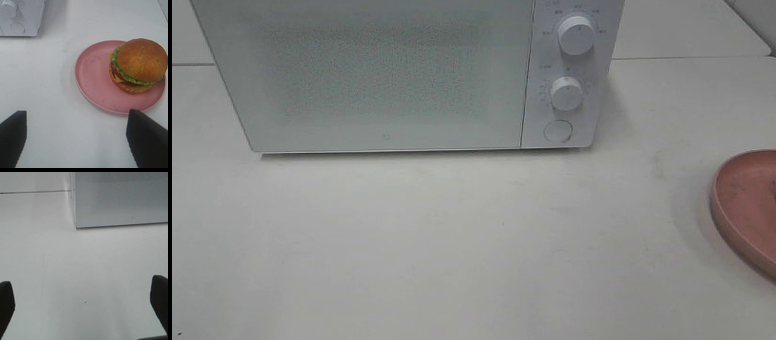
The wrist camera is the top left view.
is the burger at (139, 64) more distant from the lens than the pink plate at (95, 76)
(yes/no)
no

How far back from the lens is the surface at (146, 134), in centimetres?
About 9.5 centimetres.

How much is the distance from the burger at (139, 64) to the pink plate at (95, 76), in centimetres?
My estimate is 11.7 centimetres.

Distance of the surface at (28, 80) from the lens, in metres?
Looks like 0.419 metres.

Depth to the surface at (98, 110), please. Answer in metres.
It's about 0.378 metres away.

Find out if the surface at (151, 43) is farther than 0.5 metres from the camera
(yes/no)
no

